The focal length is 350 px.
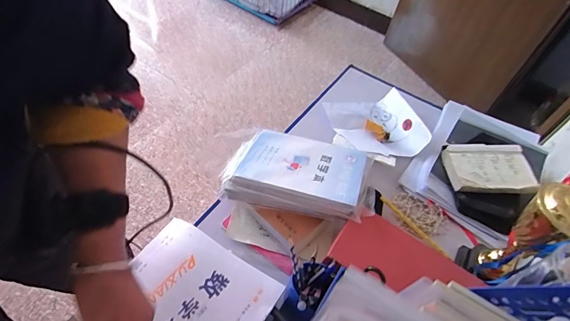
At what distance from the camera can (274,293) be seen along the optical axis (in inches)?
19.59

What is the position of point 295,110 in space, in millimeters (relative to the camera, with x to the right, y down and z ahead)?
(47, -225, 1563)

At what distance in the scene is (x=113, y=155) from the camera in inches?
13.44

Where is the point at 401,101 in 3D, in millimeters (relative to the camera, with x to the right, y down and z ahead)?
(276, -140, 820)

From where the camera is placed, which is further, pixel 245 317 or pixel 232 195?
pixel 232 195

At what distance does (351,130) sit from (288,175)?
0.795 ft

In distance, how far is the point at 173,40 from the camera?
1.739 meters

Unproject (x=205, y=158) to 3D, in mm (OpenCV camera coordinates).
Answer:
(-314, -7, 1366)

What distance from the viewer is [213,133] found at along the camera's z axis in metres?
1.446

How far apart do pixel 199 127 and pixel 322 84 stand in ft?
2.070

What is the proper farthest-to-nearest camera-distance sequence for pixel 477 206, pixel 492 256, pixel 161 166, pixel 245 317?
pixel 161 166
pixel 477 206
pixel 492 256
pixel 245 317

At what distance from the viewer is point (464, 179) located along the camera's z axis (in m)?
0.650

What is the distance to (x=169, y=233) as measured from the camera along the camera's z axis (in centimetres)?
58.5

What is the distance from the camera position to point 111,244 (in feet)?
1.135

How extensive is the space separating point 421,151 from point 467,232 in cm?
19.3

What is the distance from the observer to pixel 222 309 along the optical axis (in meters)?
0.489

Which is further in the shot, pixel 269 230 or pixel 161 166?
pixel 161 166

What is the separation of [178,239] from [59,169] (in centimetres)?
27.5

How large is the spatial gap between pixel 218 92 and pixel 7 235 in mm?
1321

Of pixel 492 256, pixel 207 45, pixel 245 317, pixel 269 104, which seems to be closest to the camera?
pixel 245 317

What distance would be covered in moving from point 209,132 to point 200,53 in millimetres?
511

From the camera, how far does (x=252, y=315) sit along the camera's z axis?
48.0 centimetres

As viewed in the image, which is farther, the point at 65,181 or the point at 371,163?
the point at 371,163
